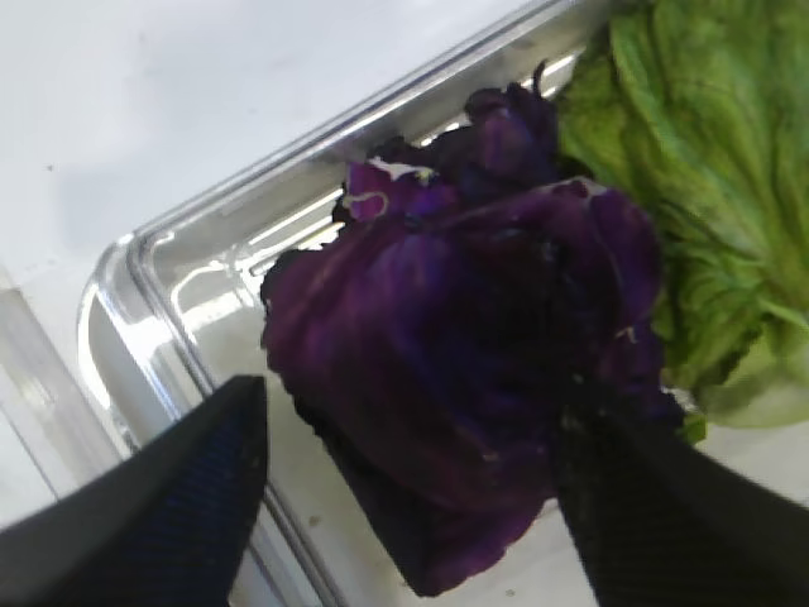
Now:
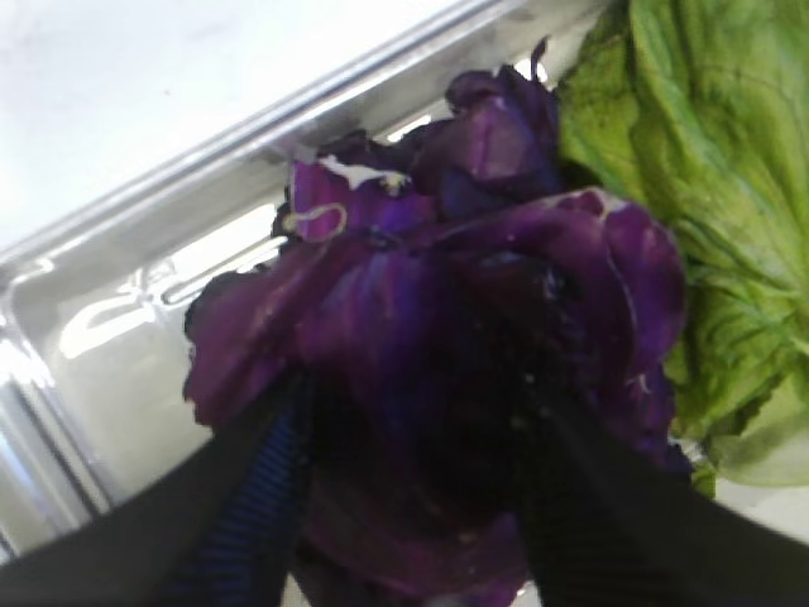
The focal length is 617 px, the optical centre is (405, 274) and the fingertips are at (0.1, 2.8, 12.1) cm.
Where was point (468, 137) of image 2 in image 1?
[481, 140]
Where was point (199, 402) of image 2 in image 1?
[271, 349]
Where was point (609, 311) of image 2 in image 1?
[599, 275]
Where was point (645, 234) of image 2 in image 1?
[624, 213]
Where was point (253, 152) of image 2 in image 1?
[320, 152]
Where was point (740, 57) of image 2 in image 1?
[701, 71]
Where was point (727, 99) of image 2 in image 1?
[693, 104]
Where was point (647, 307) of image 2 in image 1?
[629, 271]
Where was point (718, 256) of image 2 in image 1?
[694, 232]
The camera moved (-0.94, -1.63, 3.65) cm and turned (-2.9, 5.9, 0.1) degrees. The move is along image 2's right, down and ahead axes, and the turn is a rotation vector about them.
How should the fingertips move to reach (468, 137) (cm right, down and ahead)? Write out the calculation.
Match in image 1: (481, 140)
Lens distortion: small
Without the rotation = (481, 140) rotated by (2.9, -5.9, -0.1) degrees = (417, 108)
Parallax in x = 417 − 468 = -51 px
Pixels from centre = 417 − 405 = 12 px
Depth = (focal length × move right − pixels from centre × move ahead) / parallax = (617 × (-0.94) − 12 × 3.65) / (-51) = (-579.98 − 43.8) / (-51) = -623.78 / (-51) = 12.2 cm
Right of the camera = (x − centre x) × depth / focal length = (468 − 405) × 12.2 / 617 = 1.2 cm
Down from the camera = (y − centre y) × depth / focal length = (137 − 274) × 12.2 / 617 = -2.7 cm
Offset = (right, down, depth) − fingertips = (1.2, -2.7, 12.2) − (0.1, 2.8, 12.1) = (1.1, -5.5, 0.1) cm
Between the fingers? no
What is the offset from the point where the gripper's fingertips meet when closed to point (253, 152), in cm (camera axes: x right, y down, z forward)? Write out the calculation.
Match in image 1: (320, 152)
Lens distortion: small
Without the rotation = (320, 152) rotated by (2.9, -5.9, -0.1) degrees = (252, 117)
Parallax in y = 117 − 152 = -35 px
Pixels from centre = 117 − 274 = -157 px
Depth = (focal length × move down − pixels from centre × move ahead) / parallax = (617 × (-1.63) − (-157) × 3.65) / (-35) = (-1005.71 − (-573.05)) / (-35) = -432.66 / (-35) = 12.4 cm
Right of the camera = (x − centre x) × depth / focal length = (253 − 405) × 12.4 / 617 = -3.1 cm
Down from the camera = (y − centre y) × depth / focal length = (152 − 274) × 12.4 / 617 = -2.5 cm
Offset = (right, down, depth) − fingertips = (-3.1, -2.5, 12.4) − (0.1, 2.8, 12.1) = (-3.2, -5.3, 0.3) cm
Between the fingers? no
